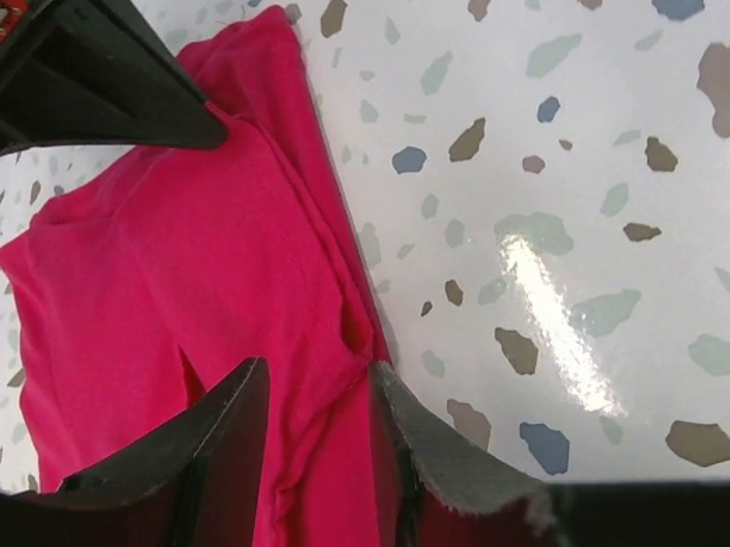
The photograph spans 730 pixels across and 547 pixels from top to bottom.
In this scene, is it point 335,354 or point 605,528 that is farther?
point 335,354

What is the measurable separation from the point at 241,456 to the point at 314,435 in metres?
0.11

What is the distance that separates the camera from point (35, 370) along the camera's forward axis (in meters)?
0.32

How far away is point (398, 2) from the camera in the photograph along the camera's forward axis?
24.8cm

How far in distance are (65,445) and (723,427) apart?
31.2 centimetres

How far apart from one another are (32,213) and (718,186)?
432 mm

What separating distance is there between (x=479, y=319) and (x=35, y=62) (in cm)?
19.1

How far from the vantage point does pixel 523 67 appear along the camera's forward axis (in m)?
0.21

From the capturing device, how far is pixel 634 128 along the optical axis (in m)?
0.18

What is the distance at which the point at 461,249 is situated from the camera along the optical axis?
0.20 meters

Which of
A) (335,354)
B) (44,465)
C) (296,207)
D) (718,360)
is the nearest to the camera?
(718,360)

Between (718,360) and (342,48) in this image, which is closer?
(718,360)

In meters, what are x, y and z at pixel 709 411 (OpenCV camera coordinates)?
(0.096, 0.039, 0.152)

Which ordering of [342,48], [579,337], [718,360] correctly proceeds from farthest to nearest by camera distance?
[342,48], [579,337], [718,360]

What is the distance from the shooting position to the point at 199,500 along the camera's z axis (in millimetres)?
73

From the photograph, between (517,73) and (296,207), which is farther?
(296,207)

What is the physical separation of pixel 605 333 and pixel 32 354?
12.73 inches

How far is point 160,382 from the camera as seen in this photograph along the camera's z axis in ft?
0.86

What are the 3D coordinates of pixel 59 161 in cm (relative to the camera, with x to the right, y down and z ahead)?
(-22.8, -8.4, 39.9)

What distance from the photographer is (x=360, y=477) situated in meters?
0.20

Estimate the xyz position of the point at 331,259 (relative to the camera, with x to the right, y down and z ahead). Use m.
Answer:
(-0.014, -0.006, 0.224)

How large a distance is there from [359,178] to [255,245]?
0.05m

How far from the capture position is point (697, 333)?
0.16 meters
